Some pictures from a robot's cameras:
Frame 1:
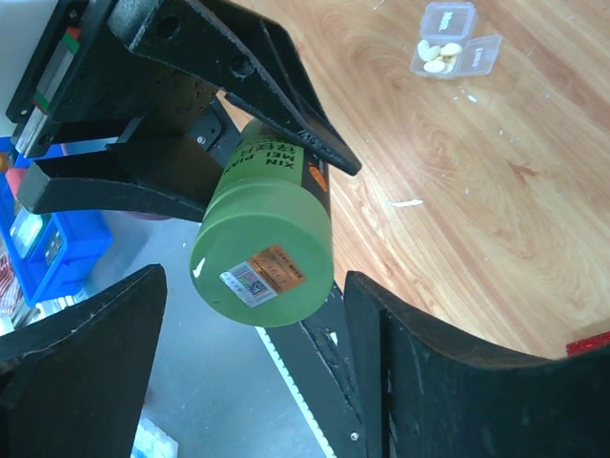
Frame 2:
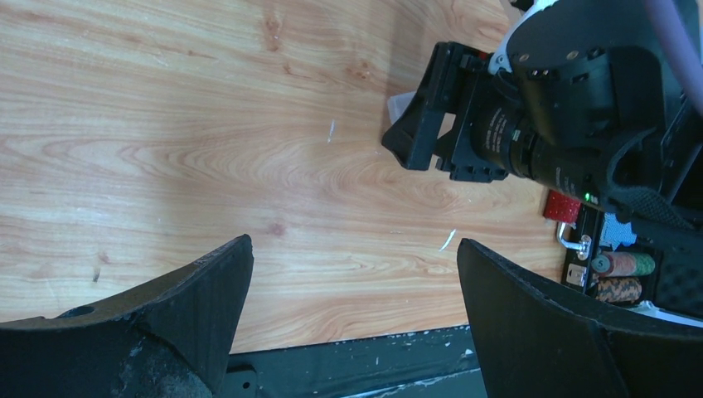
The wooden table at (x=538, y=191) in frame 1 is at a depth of 13.5 inches.
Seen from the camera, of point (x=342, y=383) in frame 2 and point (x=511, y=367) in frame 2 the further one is point (x=342, y=383) in frame 2.
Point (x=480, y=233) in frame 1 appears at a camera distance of 14.5 inches.
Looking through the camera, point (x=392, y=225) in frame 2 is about 15.2 inches away.
